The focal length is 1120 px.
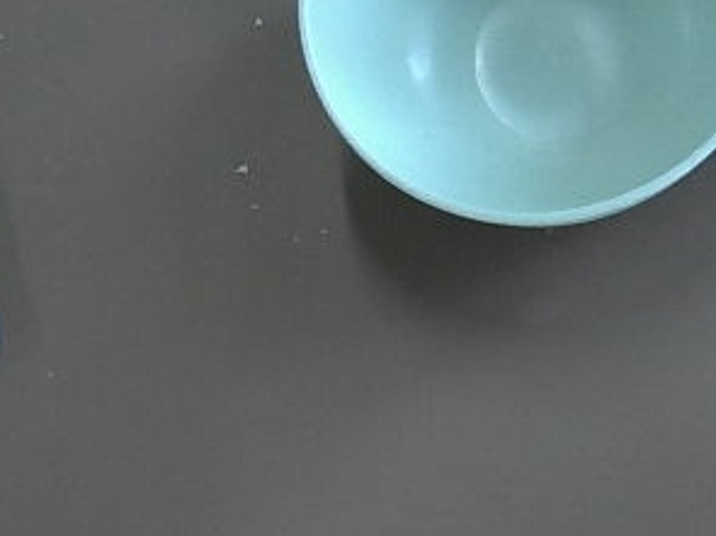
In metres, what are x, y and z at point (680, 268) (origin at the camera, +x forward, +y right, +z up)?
(0.330, 0.097, 0.000)

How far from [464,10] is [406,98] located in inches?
1.46

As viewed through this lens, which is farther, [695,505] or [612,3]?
[612,3]

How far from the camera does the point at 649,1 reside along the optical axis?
1.109ft

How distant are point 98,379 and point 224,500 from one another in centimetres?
5.9

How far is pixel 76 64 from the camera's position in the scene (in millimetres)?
401

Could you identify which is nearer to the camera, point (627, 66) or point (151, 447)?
point (627, 66)

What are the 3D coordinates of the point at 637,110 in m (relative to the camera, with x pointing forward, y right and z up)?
(0.335, 0.085, 0.048)

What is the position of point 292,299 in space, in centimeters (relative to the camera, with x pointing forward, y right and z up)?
(36.3, -2.0, -1.0)

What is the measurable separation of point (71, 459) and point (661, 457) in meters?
0.19

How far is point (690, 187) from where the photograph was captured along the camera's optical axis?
333 millimetres

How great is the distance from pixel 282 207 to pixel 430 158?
0.06 meters

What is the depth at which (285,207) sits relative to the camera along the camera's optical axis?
1.214 feet

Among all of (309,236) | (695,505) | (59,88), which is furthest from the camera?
(59,88)

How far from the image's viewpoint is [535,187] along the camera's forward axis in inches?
12.90

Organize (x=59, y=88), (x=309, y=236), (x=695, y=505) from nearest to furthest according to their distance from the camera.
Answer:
(x=695, y=505)
(x=309, y=236)
(x=59, y=88)

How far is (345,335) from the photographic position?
35.6 cm

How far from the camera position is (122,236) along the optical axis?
384mm

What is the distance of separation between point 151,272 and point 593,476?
0.16 metres

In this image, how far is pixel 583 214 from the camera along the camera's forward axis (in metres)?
0.29

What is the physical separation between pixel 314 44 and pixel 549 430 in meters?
0.13

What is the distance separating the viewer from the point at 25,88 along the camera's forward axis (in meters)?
0.41

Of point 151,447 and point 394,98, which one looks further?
point 151,447
